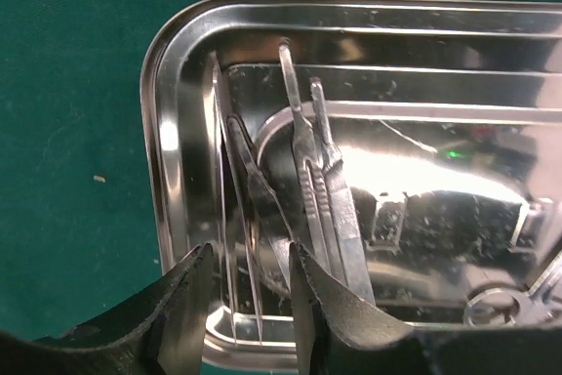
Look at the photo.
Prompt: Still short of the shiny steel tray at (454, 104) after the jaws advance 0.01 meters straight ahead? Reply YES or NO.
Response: YES

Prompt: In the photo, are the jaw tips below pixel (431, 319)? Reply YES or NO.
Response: NO.

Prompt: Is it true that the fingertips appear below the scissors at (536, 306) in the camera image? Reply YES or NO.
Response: NO.

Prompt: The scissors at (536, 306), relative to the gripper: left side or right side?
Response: Easy: right.

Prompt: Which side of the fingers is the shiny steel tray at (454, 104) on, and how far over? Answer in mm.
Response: 73 millimeters right or so.

